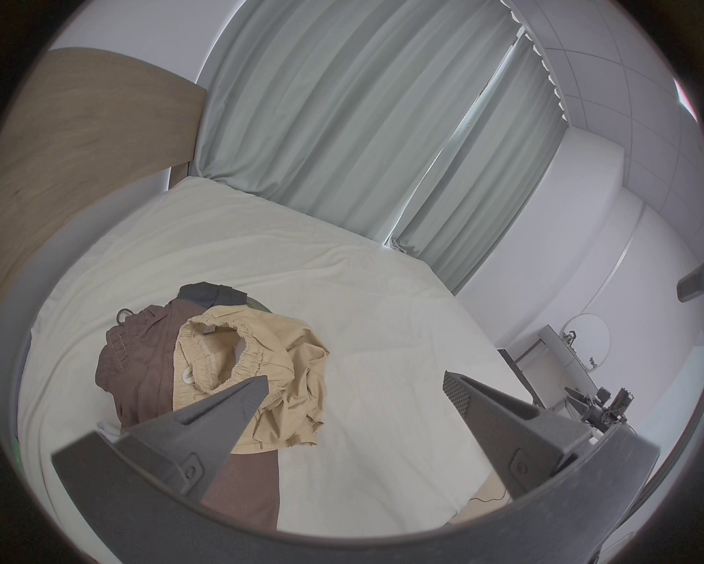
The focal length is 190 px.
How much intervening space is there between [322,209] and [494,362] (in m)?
1.422

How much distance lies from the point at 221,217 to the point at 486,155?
1844 mm

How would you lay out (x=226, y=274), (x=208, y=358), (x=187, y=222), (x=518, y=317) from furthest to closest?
1. (x=518, y=317)
2. (x=187, y=222)
3. (x=226, y=274)
4. (x=208, y=358)

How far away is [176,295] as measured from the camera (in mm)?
319

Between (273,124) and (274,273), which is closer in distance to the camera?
(274,273)

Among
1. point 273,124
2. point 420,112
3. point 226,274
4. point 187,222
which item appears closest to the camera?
point 226,274

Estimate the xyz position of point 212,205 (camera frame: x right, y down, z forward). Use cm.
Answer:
(-59.8, -33.0, 66.5)

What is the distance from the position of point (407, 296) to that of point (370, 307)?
0.319 meters

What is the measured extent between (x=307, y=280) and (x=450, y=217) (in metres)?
1.512

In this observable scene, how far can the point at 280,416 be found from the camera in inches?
8.67

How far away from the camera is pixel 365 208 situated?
1289mm

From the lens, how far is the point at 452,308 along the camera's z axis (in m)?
1.168

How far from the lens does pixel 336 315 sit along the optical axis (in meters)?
0.565

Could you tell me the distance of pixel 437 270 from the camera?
6.179 ft

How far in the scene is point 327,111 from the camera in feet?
2.689

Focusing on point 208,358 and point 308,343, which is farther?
point 308,343

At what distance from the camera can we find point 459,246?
1.743m

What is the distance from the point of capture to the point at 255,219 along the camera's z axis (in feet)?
2.543

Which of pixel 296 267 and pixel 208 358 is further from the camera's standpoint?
pixel 296 267

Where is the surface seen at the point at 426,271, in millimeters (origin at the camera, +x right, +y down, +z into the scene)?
(637, -93, 1558)

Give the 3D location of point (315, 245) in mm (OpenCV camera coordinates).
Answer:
(-170, -172, 861)

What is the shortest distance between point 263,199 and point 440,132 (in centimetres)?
124.3

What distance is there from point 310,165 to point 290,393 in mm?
1161
